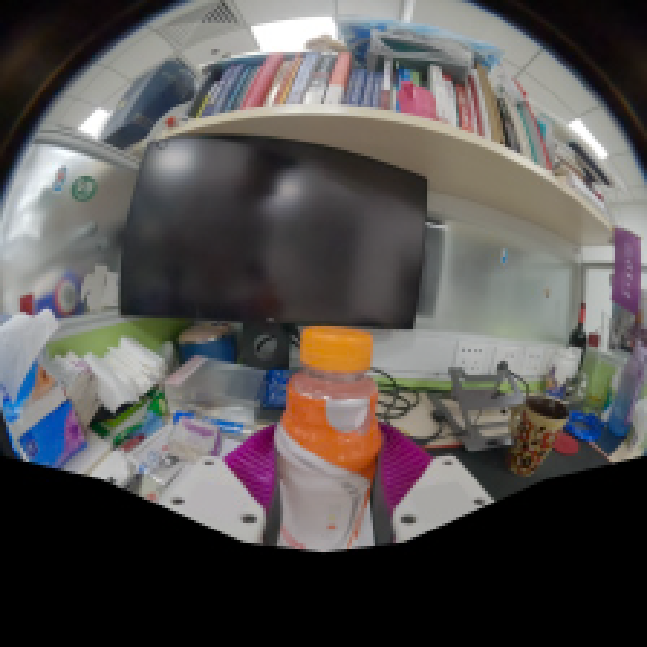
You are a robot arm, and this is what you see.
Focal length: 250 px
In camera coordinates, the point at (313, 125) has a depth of 12 inches.
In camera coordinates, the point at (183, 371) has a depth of 14 inches.
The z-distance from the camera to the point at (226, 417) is 13 inches.
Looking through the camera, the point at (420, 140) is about 11 inches away.
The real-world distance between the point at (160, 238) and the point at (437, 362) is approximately 24 inches.
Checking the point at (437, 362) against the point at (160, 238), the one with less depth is the point at (160, 238).
